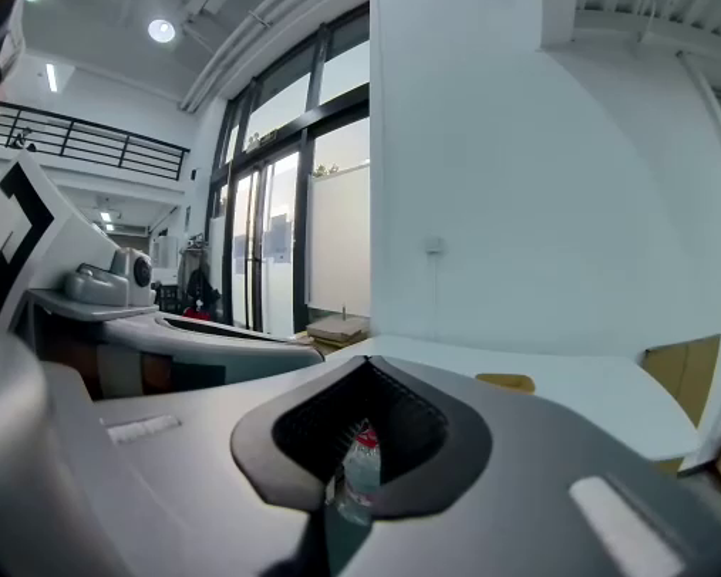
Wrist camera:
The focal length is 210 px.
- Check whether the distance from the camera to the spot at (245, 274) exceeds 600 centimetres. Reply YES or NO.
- NO
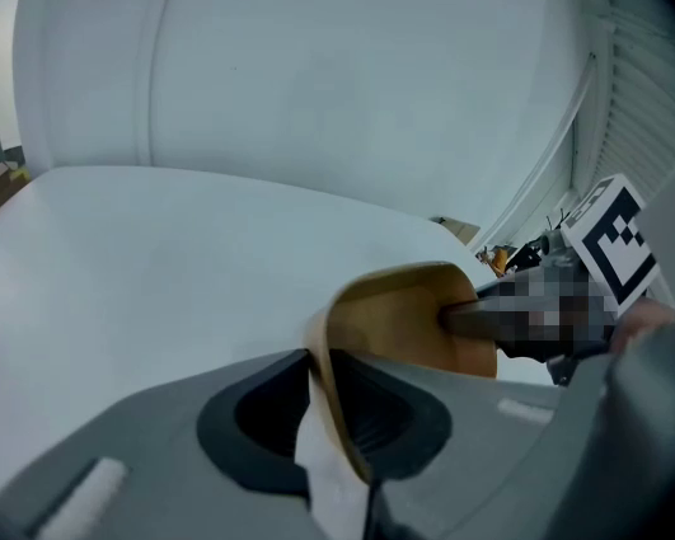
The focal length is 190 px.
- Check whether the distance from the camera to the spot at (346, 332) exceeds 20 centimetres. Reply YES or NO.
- NO
